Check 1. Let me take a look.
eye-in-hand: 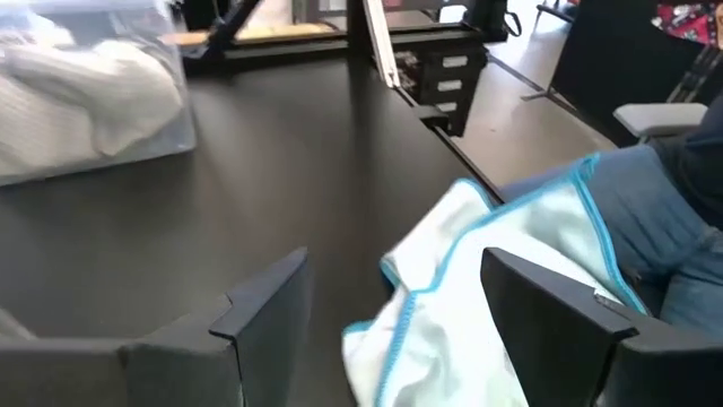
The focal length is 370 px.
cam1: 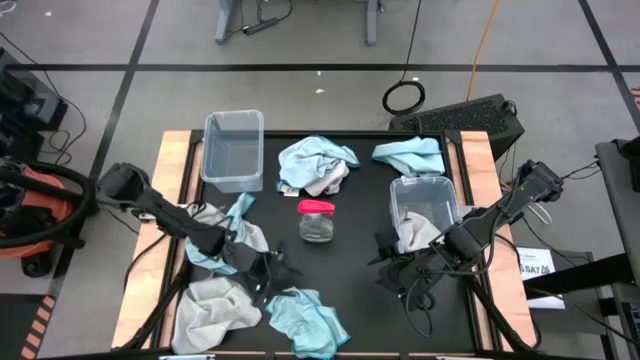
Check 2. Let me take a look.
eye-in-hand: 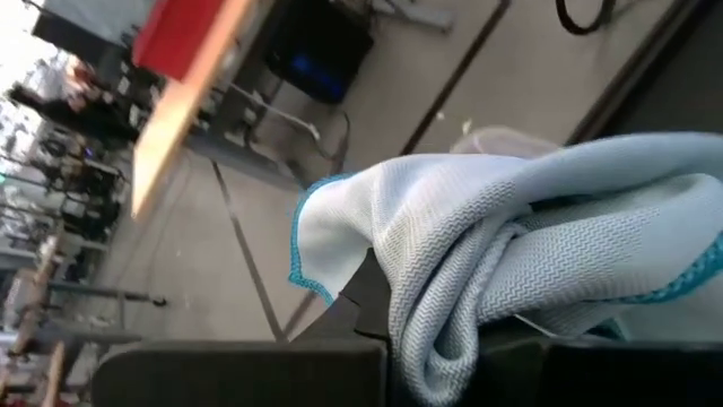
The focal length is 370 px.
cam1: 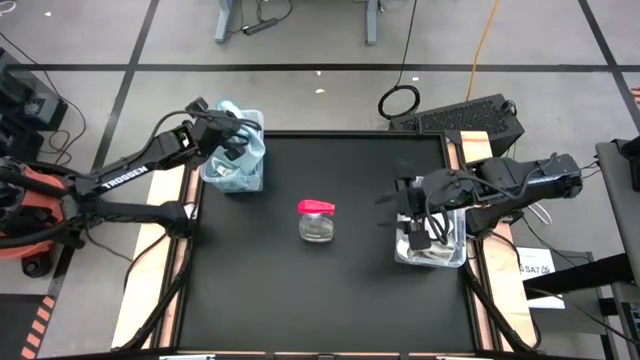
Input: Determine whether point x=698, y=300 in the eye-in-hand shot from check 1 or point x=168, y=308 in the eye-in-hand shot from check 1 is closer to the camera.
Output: Point x=168, y=308 in the eye-in-hand shot from check 1.
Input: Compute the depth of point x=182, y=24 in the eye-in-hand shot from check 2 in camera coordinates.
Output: ~1613mm.
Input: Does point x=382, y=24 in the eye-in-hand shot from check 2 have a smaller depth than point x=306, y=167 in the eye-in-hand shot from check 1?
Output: No.
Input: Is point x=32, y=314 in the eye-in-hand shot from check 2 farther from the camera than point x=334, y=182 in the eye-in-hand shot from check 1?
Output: Yes.
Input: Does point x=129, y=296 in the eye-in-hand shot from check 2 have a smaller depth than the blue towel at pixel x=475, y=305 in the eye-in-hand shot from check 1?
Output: No.
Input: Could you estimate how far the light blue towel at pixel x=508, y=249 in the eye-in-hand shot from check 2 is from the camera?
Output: ~73mm.
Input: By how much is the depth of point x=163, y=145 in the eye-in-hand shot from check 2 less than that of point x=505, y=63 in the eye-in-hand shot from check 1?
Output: 587mm.
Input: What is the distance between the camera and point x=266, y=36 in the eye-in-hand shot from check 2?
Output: ~2054mm.
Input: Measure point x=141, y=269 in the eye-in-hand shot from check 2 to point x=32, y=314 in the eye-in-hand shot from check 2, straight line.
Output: ~1708mm.
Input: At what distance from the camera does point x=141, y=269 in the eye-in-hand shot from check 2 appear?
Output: ~4230mm.
